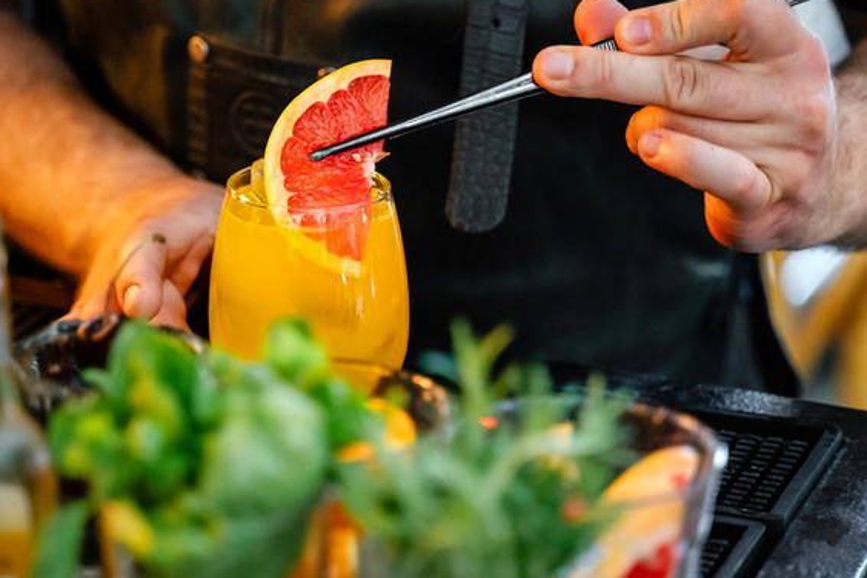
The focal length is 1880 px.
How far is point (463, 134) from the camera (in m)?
1.025
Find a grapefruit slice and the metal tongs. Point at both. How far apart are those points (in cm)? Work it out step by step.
Grapefruit slice: at (332, 176), depth ≈ 82.1 cm
Metal tongs: at (526, 85), depth ≈ 81.2 cm
Difference across the image ≈ 9.2 cm
Depth difference = 82.1 - 81.2 = 0.9 cm
Straight-line distance = √(difference across the image² + depth difference²) = √(9.2² + 0.9²) = 9.2 cm
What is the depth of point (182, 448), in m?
0.555
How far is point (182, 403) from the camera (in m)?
0.560
